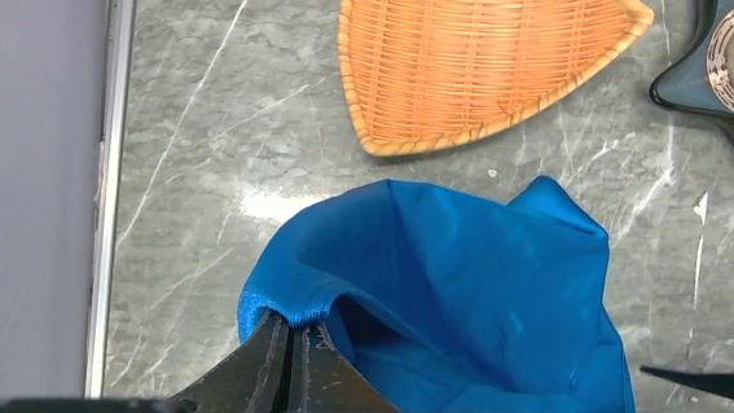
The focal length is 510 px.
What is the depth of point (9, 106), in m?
0.358
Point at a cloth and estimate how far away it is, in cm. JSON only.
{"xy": [458, 298], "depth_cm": 39.7}
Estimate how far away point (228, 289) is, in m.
0.448
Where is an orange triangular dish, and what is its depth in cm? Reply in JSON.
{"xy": [467, 33], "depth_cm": 42.3}
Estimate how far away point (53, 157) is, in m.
0.413
